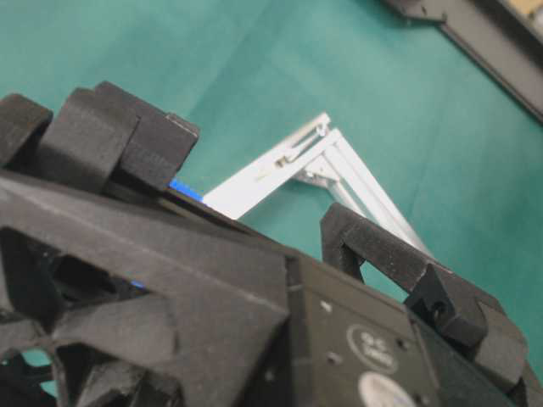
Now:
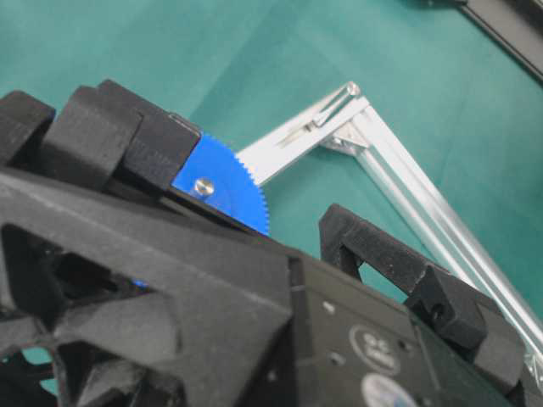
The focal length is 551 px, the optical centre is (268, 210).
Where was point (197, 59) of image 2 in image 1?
[171, 88]
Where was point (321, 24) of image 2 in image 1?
[296, 50]
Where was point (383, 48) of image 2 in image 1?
[358, 74]
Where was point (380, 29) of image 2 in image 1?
[355, 54]
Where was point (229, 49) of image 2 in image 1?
[203, 77]
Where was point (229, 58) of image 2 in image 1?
[203, 87]
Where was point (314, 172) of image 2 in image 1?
[286, 207]
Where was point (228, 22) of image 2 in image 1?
[203, 48]
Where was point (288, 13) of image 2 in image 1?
[263, 38]
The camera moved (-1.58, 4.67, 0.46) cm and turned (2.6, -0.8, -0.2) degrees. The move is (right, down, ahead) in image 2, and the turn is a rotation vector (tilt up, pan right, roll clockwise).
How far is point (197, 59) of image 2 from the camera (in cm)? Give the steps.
Match in image 1: (171, 88)
Lens distortion: small
With the camera's turn undone = (171, 88) rotated by (-2.6, 0.8, 0.2) degrees = (180, 114)
Parallax in y = 114 - 59 = 55 px
Pixels from centre = 114 - 210 = -96 px
Depth = (focal length * move down - pixels from centre * move ahead) / parallax = (551 * 4.67 - (-96) * 0.46) / 55 = (2573.17 - (-44.16)) / 55 = 2617.33 / 55 = 47.6 cm
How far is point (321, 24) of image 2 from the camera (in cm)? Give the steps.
Match in image 1: (296, 50)
Lens distortion: small
With the camera's turn undone = (296, 50) rotated by (-2.6, 0.8, 0.2) degrees = (304, 77)
Parallax in y = 77 - 24 = 53 px
Pixels from centre = 77 - 210 = -133 px
Depth = (focal length * move down - pixels from centre * move ahead) / parallax = (551 * 4.67 - (-133) * 0.46) / 53 = (2573.17 - (-61.18)) / 53 = 2634.35 / 53 = 49.7 cm
